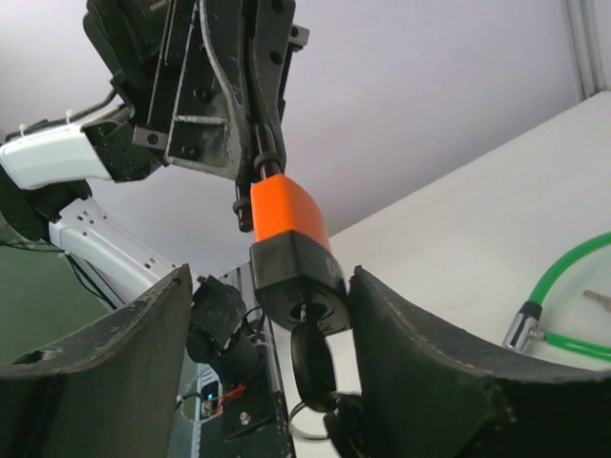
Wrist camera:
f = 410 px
distance camera the spot at pixel (247,36)
In cm, please.
=> approx. 19.8 centimeters
between the spot at pixel (445,37) and the spot at pixel (278,231) which is further from camera
=> the spot at pixel (445,37)
Camera distance of the spot at pixel (110,123)? In cm, please.
=> approx. 32.8 centimeters
How far is it from the spot at pixel (167,383) over to the spot at pixel (171,44)? In cm, please.
=> approx. 17.0 centimeters
